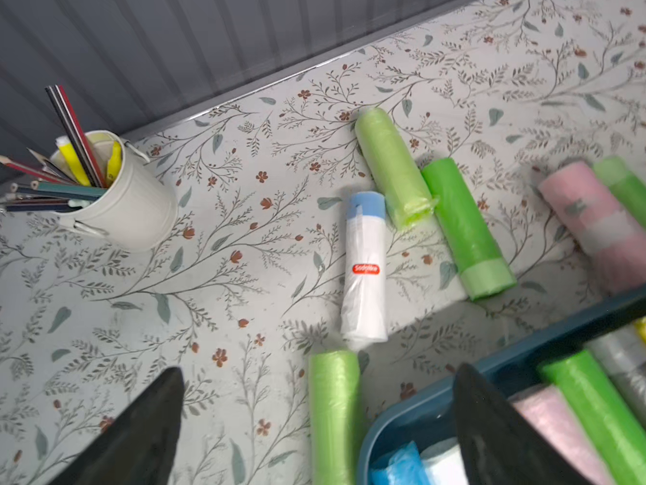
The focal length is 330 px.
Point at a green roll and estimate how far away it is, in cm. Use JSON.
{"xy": [486, 275], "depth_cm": 32.1}
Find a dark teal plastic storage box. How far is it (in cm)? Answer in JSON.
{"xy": [515, 374], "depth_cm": 31.0}
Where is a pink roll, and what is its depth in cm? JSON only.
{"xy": [627, 255], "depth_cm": 31.1}
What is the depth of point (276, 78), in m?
0.52
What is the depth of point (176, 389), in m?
0.09
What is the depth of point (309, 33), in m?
0.52
